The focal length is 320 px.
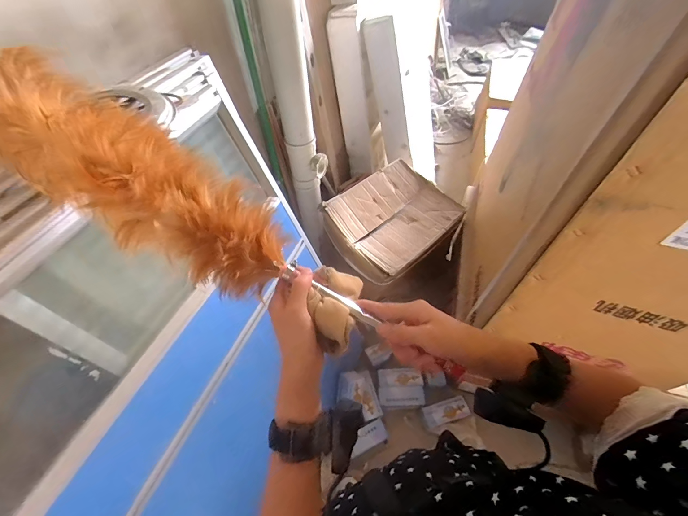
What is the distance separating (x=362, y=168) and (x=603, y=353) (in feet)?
4.28

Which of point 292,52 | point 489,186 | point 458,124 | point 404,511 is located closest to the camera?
point 404,511

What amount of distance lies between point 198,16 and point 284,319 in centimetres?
84.7

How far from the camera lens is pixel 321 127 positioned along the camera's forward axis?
135.3cm

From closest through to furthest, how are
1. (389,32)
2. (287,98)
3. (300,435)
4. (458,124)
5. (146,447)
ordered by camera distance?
1. (300,435)
2. (146,447)
3. (287,98)
4. (389,32)
5. (458,124)

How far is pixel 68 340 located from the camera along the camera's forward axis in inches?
20.17

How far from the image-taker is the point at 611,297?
1.946ft

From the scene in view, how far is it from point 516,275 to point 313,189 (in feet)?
2.84

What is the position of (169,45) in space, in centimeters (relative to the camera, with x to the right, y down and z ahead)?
(-40.6, -49.2, 74.5)

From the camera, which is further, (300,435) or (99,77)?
(99,77)

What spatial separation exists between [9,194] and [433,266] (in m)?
1.63

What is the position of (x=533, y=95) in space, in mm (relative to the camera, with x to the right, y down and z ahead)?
(556, -478, 943)

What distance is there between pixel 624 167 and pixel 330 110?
126.8 cm

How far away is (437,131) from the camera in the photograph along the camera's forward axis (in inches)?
103.18

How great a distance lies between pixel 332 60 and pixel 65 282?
124.0cm

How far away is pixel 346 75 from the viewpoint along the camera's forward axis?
1.36 meters

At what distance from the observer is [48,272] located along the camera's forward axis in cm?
49.4

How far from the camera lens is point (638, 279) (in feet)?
1.78

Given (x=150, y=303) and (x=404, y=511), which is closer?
(x=404, y=511)

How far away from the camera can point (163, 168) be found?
0.35m

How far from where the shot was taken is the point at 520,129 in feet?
3.53

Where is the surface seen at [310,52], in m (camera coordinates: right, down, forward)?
(-0.120, -0.728, 1.135)

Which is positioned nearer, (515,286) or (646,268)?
(646,268)
